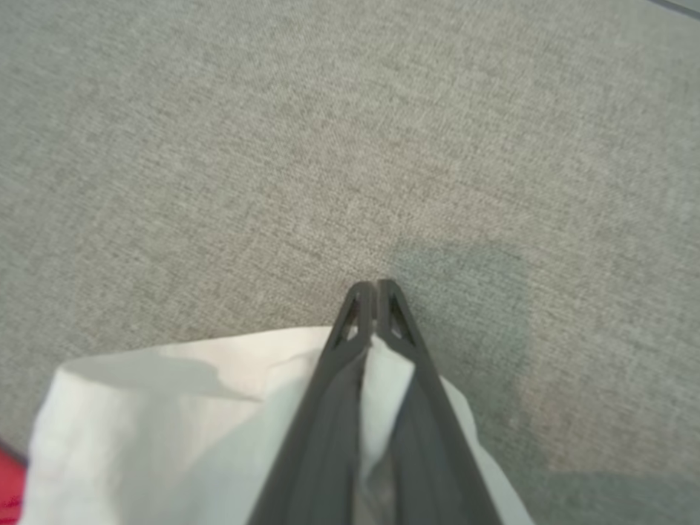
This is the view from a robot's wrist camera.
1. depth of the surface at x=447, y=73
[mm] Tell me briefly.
Roughly 100 mm.
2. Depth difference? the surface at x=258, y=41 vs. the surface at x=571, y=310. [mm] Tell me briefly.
Looks like 23 mm.
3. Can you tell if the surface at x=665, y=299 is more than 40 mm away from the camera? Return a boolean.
True
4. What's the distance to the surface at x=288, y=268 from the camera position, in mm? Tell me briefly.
92 mm, roughly.
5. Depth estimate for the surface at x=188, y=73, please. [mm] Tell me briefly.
105 mm, roughly.
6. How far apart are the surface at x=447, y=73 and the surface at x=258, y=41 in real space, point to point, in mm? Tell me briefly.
Close to 56 mm.
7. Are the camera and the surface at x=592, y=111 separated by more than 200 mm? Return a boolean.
False
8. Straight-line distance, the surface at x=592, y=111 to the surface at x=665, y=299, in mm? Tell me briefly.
The distance is about 52 mm.
